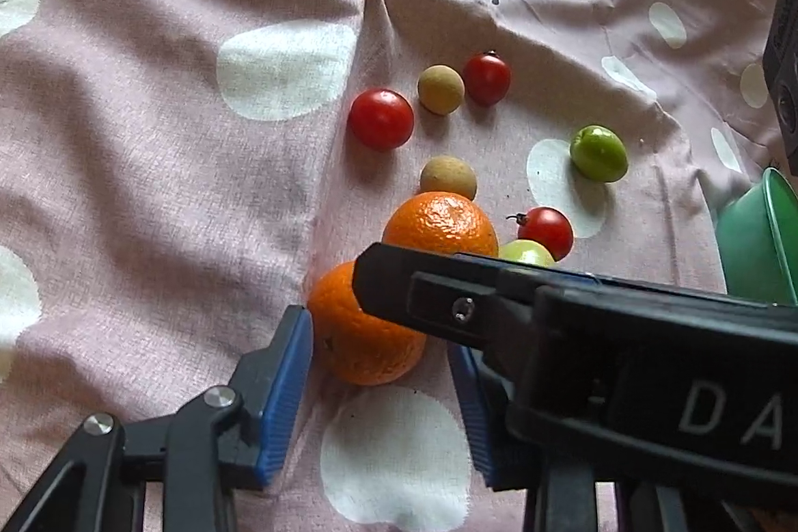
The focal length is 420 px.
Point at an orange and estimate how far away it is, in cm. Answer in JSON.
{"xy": [367, 350], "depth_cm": 12.5}
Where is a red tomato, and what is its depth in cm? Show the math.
Pixel: (382, 118)
Opposite edges: (365, 143), (398, 93)
Size in the image = √((398 − 365)² + (143 − 93)²) = 60 px
Physical size ≈ 2.8 cm
Distance = focal length × physical size ÷ size in the image = 420 × 2.8 ÷ 60 = 19.6 cm
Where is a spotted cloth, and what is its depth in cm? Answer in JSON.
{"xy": [98, 156], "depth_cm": 13.8}
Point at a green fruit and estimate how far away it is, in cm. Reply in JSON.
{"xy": [598, 152], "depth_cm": 23.2}
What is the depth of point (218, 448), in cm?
6.6
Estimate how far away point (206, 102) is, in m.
0.165
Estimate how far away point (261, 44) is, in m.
0.177
